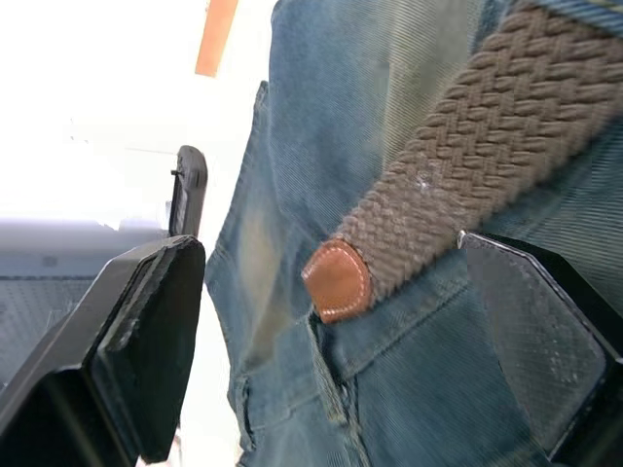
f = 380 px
Which of the two, the spot at pixel <452, 163> or the spot at pixel <179, 256>, is further from the camera?
spot at pixel <452, 163>
Depth to the spot at pixel <309, 224>, please. Report lengths in cm.
19.0
ok so the spot at pixel <490, 312> and the spot at pixel <477, 347>, which one is further away from the camera in this shot
spot at pixel <477, 347>
Any idea how far the spot at pixel <447, 319> is from the spot at pixel <334, 355> in cm?
6.7
Kindly provide the distance between the spot at pixel <179, 256> and the spot at pixel <477, 347>. Report lengths in cm.
8.7
How far does the spot at pixel <447, 319> lie from the point of view of this shot in cm?
12.0
